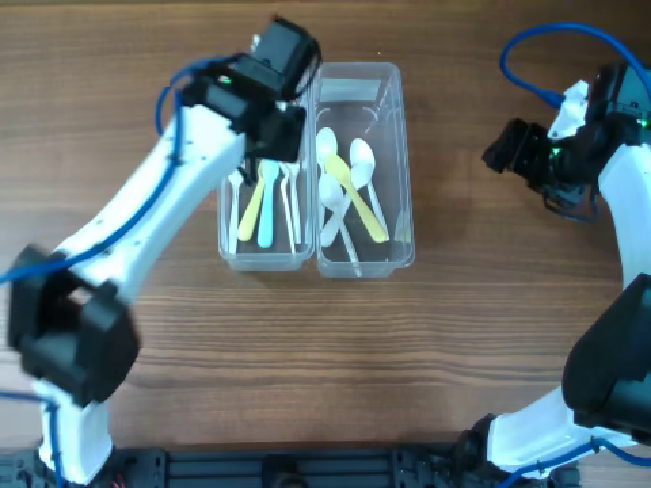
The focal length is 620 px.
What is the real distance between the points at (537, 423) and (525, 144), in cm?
34.1
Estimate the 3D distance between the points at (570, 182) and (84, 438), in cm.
60.3
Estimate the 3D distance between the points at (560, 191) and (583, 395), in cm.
36.3
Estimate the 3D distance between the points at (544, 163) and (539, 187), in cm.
4.0
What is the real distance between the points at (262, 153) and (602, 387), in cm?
42.2
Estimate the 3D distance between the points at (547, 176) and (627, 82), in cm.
13.9
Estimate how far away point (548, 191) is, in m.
0.77
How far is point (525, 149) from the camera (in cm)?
75.5
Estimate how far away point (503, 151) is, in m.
0.77
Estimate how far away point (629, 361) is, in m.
0.45
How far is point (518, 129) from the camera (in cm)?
77.3
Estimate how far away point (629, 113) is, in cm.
64.0
